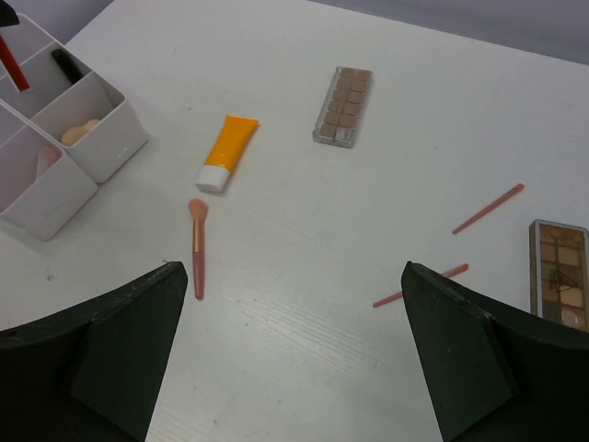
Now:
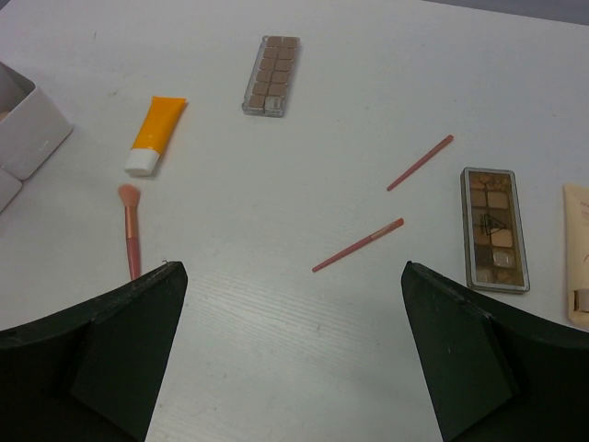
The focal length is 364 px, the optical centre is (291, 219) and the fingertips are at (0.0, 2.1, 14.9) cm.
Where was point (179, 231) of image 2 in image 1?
[243, 250]
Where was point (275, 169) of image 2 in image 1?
[341, 200]
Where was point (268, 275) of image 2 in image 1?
[328, 305]
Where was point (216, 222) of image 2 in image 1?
[280, 246]
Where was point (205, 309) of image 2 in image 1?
[264, 331]
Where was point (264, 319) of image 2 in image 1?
[322, 348]
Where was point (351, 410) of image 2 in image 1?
out of view
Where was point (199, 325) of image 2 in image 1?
[257, 346]
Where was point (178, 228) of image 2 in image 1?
[242, 248]
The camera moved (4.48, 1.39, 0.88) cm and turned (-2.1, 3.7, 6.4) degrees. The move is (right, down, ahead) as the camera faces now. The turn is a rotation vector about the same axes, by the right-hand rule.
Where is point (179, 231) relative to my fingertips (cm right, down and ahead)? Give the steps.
In image 1: (243, 250)
Lens distortion: small
Corrected for the turn = (243, 250) rotated by (2.1, -3.7, -6.4) degrees = (222, 243)
Shift in x = 222 - 179 = 43 px
Pixels from centre = 222 - 291 = -69 px
Depth = (focal length · move right - pixels from centre · move ahead) / shift = (364 · 4.48 - (-69) · 0.88) / 43 = (1630.72 - (-60.72)) / 43 = 1691.44 / 43 = 39.3 cm
Right of the camera = (x - centre x) · depth / focal length = (179 - 291) · 39.3 / 364 = -12.1 cm
Down from the camera = (y - centre y) · depth / focal length = (231 - 219) · 39.3 / 364 = 1.3 cm
Offset = (right, down, depth) - fingertips = (-12.1, 1.3, 39.3) - (0.0, 2.1, 14.9) = (-12.1, -0.8, 24.4) cm
Is that point where the fingertips would close? no
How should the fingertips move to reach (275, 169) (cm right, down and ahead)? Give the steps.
In image 1: (341, 200)
Lens distortion: small
Corrected for the turn = (341, 200) rotated by (2.1, -3.7, -6.4) degrees = (314, 183)
Shift in x = 314 - 275 = 39 px
Pixels from centre = 314 - 291 = 23 px
Depth = (focal length · move right - pixels from centre · move ahead) / shift = (364 · 4.48 - 23 · 0.88) / 39 = (1630.72 - 20.24) / 39 = 1610.48 / 39 = 41.3 cm
Right of the camera = (x - centre x) · depth / focal length = (275 - 291) · 41.3 / 364 = -1.8 cm
Down from the camera = (y - centre y) · depth / focal length = (169 - 219) · 41.3 / 364 = -5.7 cm
Offset = (right, down, depth) - fingertips = (-1.8, -5.7, 41.3) - (0.0, 2.1, 14.9) = (-1.8, -7.8, 26.4) cm
Is that point where the fingertips would close? no
